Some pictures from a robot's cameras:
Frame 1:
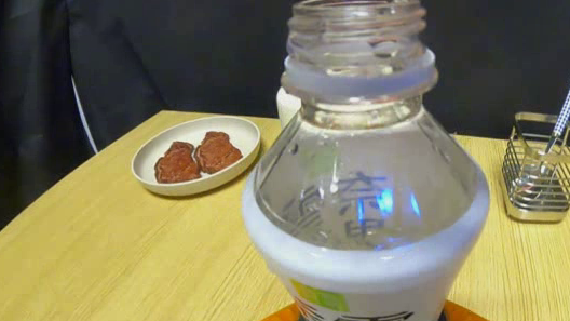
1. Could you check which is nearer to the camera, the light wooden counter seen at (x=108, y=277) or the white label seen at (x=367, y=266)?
The white label.
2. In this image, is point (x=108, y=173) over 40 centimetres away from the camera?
Yes.
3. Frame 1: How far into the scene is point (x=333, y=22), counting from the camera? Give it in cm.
6.4 centimetres.
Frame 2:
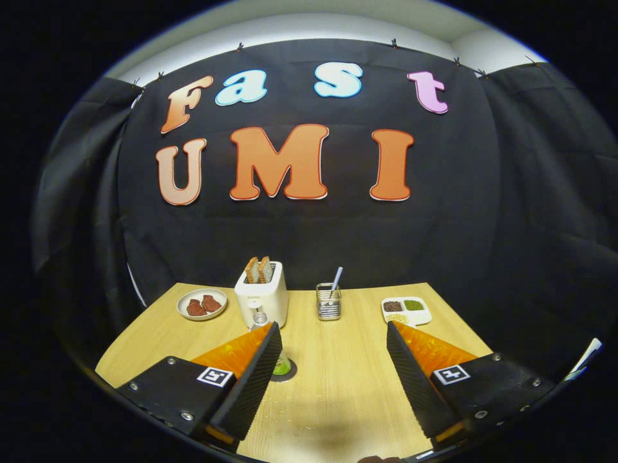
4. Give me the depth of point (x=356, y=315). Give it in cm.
58.0 centimetres.
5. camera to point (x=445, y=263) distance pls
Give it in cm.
71.6 centimetres.
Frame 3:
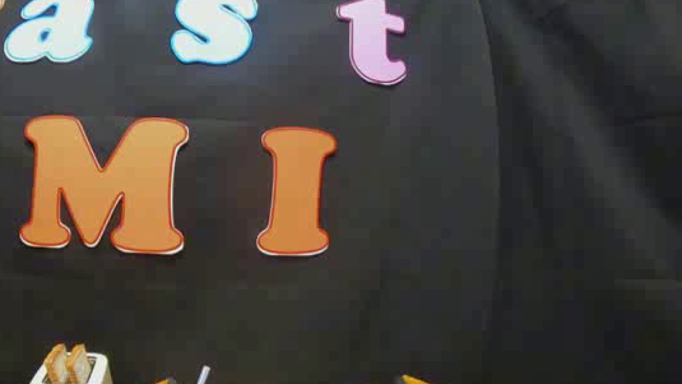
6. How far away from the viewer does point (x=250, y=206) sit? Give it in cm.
82.9 centimetres.
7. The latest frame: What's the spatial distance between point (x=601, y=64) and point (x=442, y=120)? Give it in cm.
43.5 centimetres.
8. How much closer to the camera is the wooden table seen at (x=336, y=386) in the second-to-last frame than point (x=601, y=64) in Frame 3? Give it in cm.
47.6 centimetres.
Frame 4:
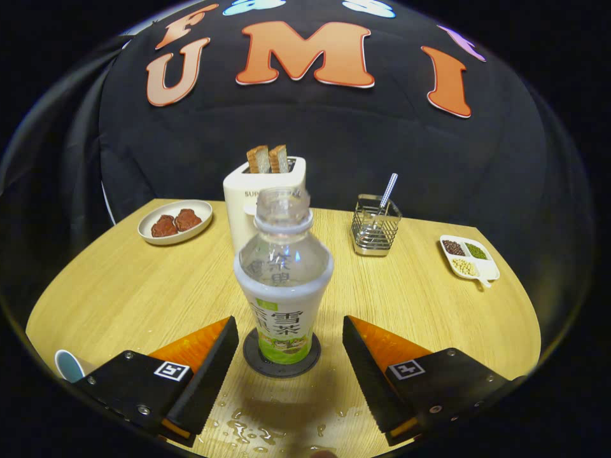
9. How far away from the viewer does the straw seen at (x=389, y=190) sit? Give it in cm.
39.3 centimetres.
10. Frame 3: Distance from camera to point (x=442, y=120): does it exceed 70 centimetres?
Yes.
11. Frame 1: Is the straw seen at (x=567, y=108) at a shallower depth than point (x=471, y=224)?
No.
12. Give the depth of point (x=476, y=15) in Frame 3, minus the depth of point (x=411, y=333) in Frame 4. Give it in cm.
86.9 centimetres.
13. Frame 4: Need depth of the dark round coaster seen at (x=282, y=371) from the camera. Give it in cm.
16.4 centimetres.
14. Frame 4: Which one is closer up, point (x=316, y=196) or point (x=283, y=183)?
Point (x=283, y=183).
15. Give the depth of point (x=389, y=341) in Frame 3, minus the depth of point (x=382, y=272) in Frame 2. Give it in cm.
14.2 centimetres.
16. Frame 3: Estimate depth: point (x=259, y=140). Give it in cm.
84.7 centimetres.
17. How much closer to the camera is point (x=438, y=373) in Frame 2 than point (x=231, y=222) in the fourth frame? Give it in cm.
24.4 centimetres.
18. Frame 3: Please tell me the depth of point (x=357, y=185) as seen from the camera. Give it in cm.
90.6 centimetres.
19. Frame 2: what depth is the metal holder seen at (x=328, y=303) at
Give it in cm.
59.7 centimetres.
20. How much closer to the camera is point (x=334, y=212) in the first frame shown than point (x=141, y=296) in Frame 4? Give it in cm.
16.7 centimetres.
